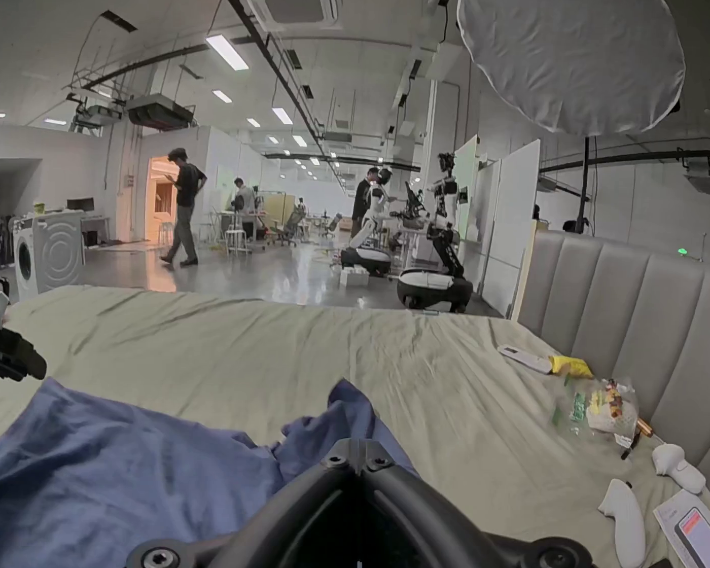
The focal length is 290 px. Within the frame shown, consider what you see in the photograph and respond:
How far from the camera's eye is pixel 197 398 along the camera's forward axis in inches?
14.96

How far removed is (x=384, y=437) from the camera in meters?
0.338

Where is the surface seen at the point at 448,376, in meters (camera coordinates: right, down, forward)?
(0.187, 0.181, 0.535)

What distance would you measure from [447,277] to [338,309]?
76.22 inches

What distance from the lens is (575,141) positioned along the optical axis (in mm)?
5675

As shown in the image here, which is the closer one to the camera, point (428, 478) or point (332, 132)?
point (428, 478)

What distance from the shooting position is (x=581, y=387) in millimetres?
482

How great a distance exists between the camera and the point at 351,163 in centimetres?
697.2

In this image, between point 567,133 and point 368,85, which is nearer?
point 567,133

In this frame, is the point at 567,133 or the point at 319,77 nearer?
the point at 567,133

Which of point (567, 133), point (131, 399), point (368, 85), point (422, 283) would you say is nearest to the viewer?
point (131, 399)

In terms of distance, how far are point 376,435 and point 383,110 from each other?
8.071m

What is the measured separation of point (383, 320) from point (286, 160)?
23.537 ft

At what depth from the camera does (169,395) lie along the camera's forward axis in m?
0.370

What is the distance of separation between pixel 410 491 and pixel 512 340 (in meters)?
0.820

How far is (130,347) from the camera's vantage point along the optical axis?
0.490 meters

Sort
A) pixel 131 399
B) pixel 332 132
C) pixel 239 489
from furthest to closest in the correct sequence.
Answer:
pixel 332 132, pixel 131 399, pixel 239 489

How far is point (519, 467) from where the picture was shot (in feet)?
0.952

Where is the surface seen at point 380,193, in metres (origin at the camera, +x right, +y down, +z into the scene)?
(0.337, -1.237, 3.831)

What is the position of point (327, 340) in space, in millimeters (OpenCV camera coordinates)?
(-63, 130, 655)

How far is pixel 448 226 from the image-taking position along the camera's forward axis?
2415 millimetres

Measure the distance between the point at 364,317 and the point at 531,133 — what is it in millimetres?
7813

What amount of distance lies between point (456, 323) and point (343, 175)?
6.816 m
